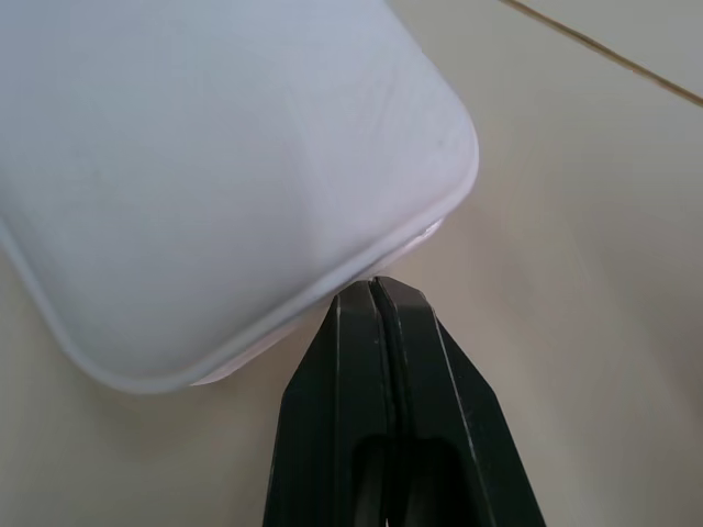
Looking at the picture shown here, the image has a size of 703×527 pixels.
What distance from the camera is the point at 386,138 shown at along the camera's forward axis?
0.087m

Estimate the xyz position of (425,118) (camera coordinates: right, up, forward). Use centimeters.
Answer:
(1.7, 3.1, 9.3)

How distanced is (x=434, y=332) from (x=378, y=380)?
1.4 centimetres

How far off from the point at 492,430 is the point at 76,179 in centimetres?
8.3

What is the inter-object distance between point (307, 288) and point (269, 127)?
0.108 ft

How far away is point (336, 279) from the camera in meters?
0.074

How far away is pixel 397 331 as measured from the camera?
0.221 ft

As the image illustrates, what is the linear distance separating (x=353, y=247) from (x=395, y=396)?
0.092ft

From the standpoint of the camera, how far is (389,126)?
8.9 cm

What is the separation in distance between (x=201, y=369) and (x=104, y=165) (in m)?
0.043

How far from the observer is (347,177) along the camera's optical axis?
0.083 metres

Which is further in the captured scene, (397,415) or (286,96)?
(286,96)

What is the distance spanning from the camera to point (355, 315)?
2.79 inches

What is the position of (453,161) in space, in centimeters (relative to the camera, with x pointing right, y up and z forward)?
(2.3, 2.1, 9.1)

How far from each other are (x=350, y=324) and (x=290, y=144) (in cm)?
3.8

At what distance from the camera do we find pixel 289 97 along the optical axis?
0.086 meters

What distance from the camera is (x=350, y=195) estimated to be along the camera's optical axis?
0.081 meters

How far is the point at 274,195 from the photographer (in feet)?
0.261

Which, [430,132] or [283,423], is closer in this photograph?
[283,423]

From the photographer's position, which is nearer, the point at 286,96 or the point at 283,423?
the point at 283,423

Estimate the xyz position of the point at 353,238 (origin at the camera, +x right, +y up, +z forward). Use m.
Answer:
(0.001, 0.004, 0.078)
